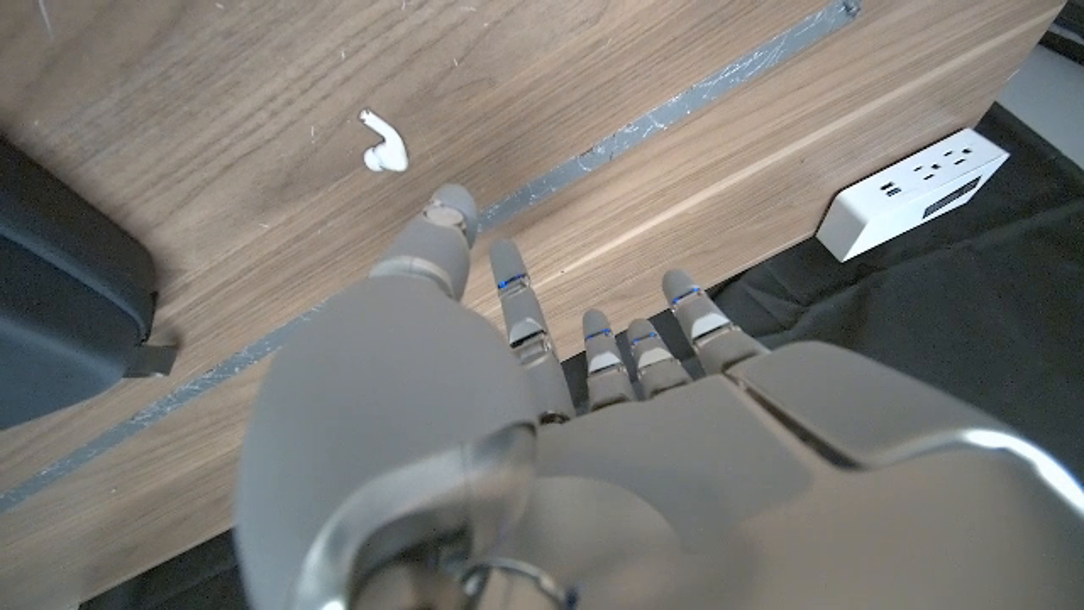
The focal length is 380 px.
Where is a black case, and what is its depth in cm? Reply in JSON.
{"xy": [104, 288], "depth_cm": 17.3}
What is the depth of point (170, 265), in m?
0.222
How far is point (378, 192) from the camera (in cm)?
23.2
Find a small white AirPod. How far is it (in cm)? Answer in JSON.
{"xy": [385, 158], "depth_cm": 21.7}
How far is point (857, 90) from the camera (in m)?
0.310
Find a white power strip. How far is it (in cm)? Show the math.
Location: (927, 185)
Endpoints: (896, 163), (925, 221)
Span in pixels = √((925 - 896)² + (221 - 163)²) = 65 px
True span ≈ 7.1 cm
Distance = focal length × true span / span in pixels = 380 × 7.1 / 65 = 41.5 cm
